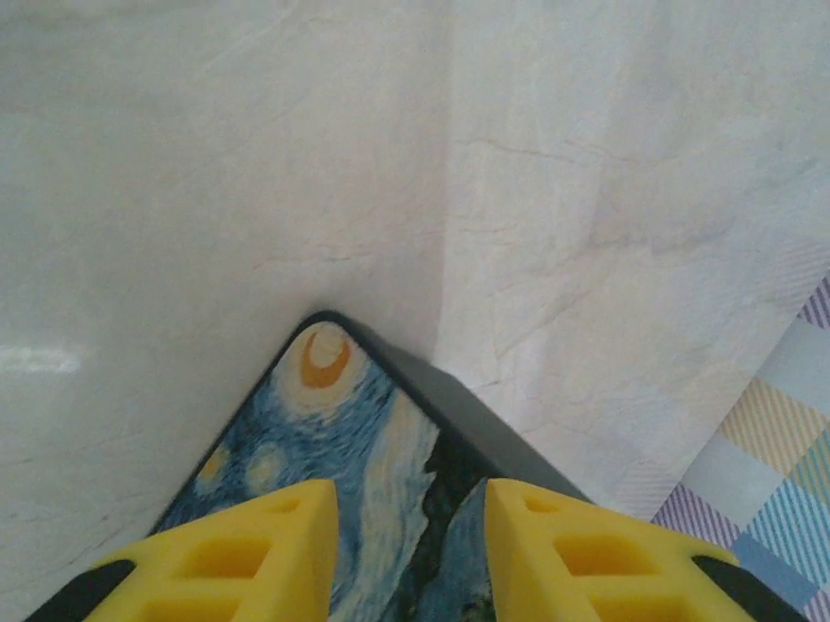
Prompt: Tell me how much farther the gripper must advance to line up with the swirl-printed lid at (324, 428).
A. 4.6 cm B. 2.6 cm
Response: A

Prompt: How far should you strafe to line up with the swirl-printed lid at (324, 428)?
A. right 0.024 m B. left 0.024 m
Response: B

